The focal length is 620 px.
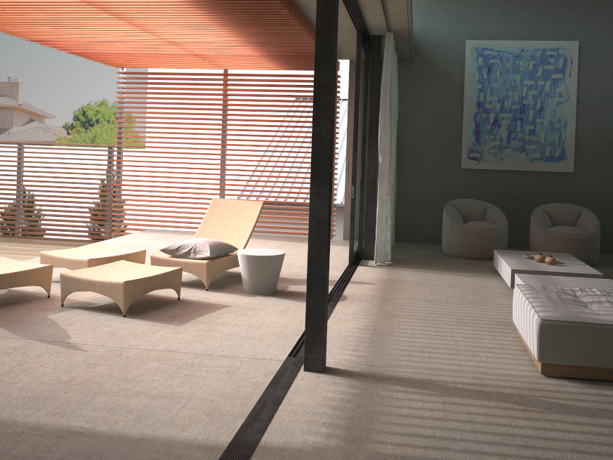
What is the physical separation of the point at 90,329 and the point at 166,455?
2.15 meters

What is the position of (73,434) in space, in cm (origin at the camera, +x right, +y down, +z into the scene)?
(-109, 95, 307)

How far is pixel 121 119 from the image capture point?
35.6 feet

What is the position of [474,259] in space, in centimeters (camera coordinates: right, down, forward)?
(231, 40, 855)

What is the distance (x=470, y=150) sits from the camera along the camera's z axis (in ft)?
32.0

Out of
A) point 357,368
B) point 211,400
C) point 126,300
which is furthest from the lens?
point 126,300

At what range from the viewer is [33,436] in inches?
120

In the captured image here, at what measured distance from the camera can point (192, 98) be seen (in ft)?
34.6

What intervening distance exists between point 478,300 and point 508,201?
4214 millimetres

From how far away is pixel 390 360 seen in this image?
13.7 feet

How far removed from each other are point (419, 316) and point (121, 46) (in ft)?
18.8

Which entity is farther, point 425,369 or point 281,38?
point 281,38

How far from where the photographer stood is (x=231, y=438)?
306 cm

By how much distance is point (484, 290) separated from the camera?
257 inches

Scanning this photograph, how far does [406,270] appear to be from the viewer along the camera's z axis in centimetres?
757

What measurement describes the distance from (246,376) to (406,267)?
4162 millimetres

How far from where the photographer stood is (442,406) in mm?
3456

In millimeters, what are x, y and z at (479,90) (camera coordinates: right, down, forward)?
(2749, -2215, 9623)

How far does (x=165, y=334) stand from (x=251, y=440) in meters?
1.89

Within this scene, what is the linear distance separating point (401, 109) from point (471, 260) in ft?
9.32

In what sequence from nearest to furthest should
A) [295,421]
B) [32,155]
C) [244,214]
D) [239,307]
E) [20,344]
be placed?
[295,421], [20,344], [239,307], [244,214], [32,155]

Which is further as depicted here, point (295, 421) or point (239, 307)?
point (239, 307)

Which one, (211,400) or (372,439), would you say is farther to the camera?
(211,400)
